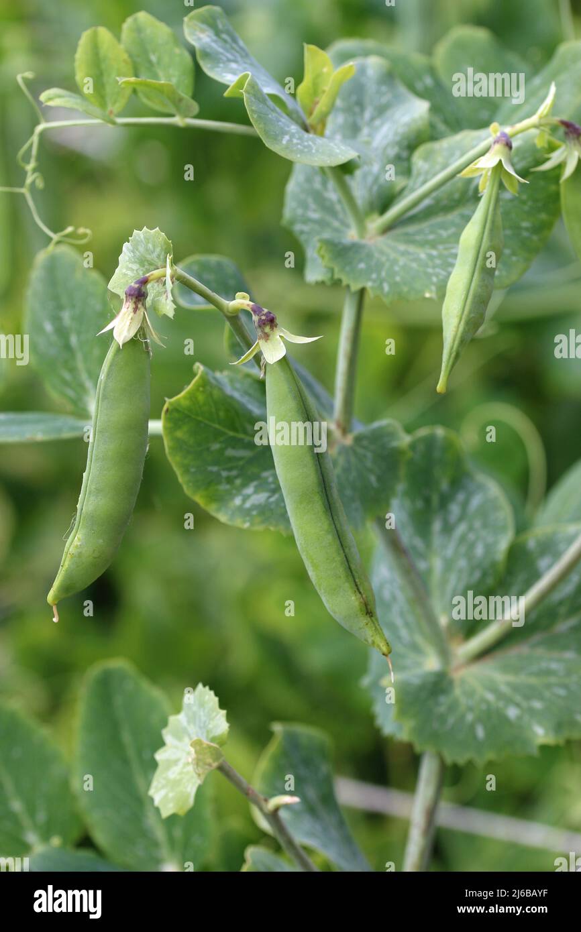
the green stem near (155, 122) depth from viewpoint:
0.356 m
the green pea pod near (319, 513) distance to camera:
0.309 m
farther from camera (the green leaf near (443, 226) vs the spot at pixel (509, 556)):
the spot at pixel (509, 556)
the spot at pixel (124, 730)-the spot at pixel (347, 569) closer to camera:
the spot at pixel (347, 569)
the spot at pixel (442, 538) camera distance:
0.444 m
the green leaf near (443, 226) to the spot at pixel (442, 538) dist:
0.111 m
